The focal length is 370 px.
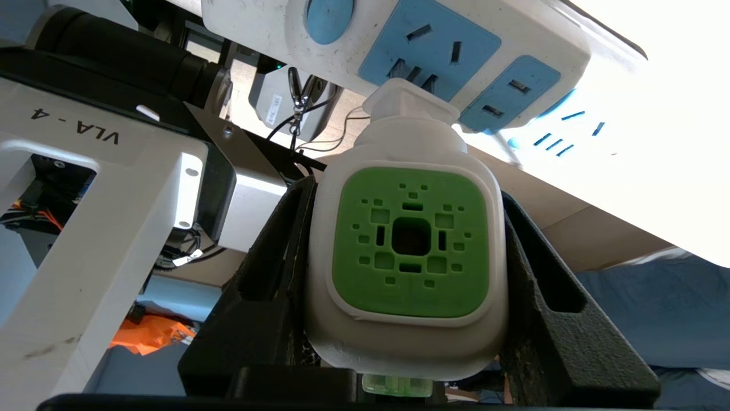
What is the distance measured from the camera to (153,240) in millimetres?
317

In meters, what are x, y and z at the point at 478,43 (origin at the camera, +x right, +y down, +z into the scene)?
(0.036, -0.052, 0.117)

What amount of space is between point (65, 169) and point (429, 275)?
40.6cm

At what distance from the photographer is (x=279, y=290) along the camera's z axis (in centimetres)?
8.8

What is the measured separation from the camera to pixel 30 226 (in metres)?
0.376

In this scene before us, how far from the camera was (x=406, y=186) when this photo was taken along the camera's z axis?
0.097m

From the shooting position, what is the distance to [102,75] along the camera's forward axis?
1.054 feet

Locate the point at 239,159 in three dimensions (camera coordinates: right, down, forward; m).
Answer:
(-0.113, -0.043, 0.337)

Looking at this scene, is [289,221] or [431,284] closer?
[431,284]

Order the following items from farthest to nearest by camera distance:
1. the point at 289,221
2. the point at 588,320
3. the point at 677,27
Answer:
the point at 677,27 → the point at 289,221 → the point at 588,320

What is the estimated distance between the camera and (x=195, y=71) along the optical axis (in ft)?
1.257

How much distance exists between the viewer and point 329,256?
92 mm

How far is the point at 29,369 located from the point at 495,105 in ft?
0.885

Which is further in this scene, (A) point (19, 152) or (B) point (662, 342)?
(B) point (662, 342)

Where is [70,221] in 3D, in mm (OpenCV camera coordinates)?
(-196, 9, 247)

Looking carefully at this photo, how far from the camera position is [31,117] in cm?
27.3

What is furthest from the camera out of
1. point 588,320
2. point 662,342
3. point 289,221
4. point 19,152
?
point 662,342

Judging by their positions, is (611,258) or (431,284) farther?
(611,258)

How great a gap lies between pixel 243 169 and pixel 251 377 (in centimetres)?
29.4

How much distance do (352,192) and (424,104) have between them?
4.8 centimetres

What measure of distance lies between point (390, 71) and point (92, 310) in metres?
0.230

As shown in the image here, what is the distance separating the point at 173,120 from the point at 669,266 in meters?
1.515

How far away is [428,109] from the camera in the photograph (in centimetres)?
12.6
